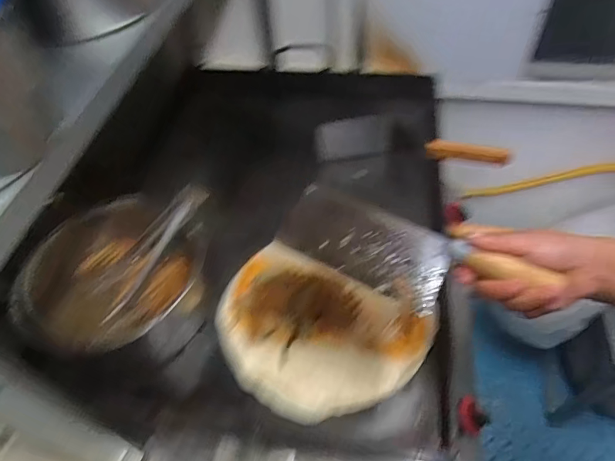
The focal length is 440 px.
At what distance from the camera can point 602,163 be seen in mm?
1033

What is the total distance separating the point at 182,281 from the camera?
0.542 metres

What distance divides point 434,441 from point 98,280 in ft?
1.423

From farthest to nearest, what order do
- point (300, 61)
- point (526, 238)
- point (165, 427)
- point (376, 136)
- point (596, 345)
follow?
point (596, 345)
point (300, 61)
point (376, 136)
point (165, 427)
point (526, 238)

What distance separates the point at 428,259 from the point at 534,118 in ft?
2.307

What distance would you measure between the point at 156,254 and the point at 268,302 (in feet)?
0.485

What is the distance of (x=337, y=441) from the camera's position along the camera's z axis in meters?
0.488

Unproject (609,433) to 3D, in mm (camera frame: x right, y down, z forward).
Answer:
(889, 597, 1290)

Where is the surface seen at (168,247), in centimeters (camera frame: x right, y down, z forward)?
(-16.9, 2.0, 53.5)

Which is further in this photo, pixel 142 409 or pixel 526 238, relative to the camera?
pixel 142 409

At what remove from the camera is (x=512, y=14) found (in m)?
0.889

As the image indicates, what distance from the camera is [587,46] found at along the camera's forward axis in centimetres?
103.5

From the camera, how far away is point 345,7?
3.321 feet

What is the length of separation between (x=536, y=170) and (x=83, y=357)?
3.399 ft

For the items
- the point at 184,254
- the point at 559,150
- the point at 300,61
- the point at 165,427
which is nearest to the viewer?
the point at 165,427

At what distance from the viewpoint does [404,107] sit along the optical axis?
0.894 m

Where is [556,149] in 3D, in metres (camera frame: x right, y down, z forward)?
(0.567, -0.184, 0.997)

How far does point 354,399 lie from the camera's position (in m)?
0.482

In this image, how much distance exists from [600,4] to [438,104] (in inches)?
15.36

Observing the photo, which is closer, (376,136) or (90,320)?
(90,320)

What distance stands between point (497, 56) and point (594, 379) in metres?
0.885

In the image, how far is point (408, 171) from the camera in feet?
2.507
